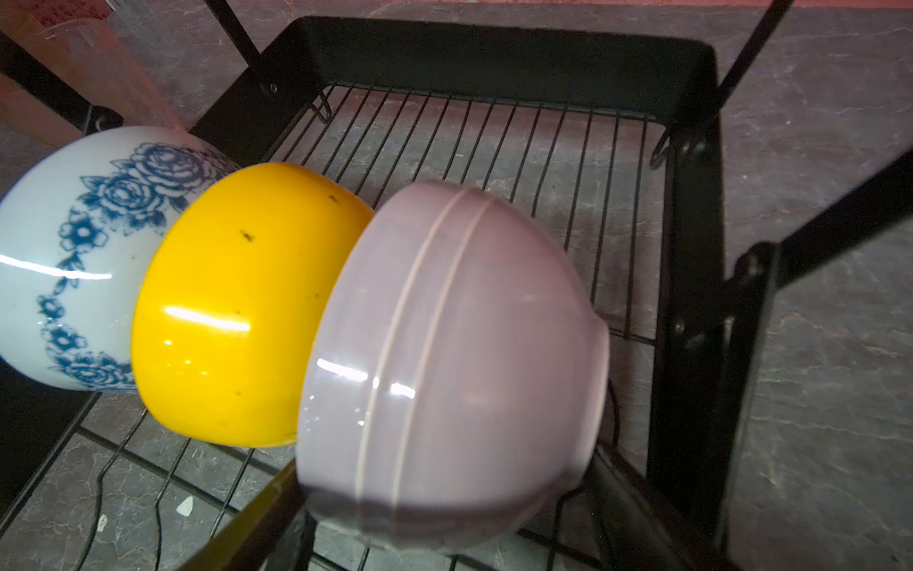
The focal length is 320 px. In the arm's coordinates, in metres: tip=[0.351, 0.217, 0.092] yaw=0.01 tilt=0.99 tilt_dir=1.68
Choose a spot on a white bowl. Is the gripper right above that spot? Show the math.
White bowl: pixel (454, 393)
Spot straight below the gripper: (447, 461)
Error right in the picture ≈ 0.008 m
Error up in the picture ≈ 0.011 m
Picture right, in the arm's axes = (cos(yaw), sin(yaw)) = (cos(0.01), sin(0.01)) = (1.000, 0.010)
Picture up, in the arm's axes = (-sin(yaw), cos(yaw)) = (-0.010, 1.000)
Move = error right × picture right + error up × picture up = 0.008 × (1.000, 0.010) + 0.011 × (-0.010, 1.000) = (0.008, 0.011) m
Target = tip + move = (0.351, 0.217) + (0.008, 0.011) = (0.359, 0.228) m
Distance to move = √(0.008² + 0.011²) = 0.014 m
Lined up (within 0.02 m)? 0.014 < 0.02, so yes
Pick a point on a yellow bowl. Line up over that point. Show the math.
Yellow bowl: pixel (248, 260)
Spot straight below the gripper: (447, 461)
Error right in the picture ≈ -0.053 m
Error up in the picture ≈ 0.048 m
Picture right, in the arm's axes = (cos(yaw), sin(yaw)) = (cos(0.01), sin(0.01)) = (1.000, 0.010)
Picture up, in the arm's axes = (-sin(yaw), cos(yaw)) = (-0.010, 1.000)
Move = error right × picture right + error up × picture up = -0.053 × (1.000, 0.010) + 0.048 × (-0.010, 1.000) = (-0.053, 0.047) m
Target = tip + move = (0.351, 0.217) + (-0.053, 0.047) = (0.298, 0.264) m
Distance to move = √((-0.053)² + 0.047²) = 0.071 m
Lined up before moving (within 0.02 m)? 0.071 ≥ 0.02, so no
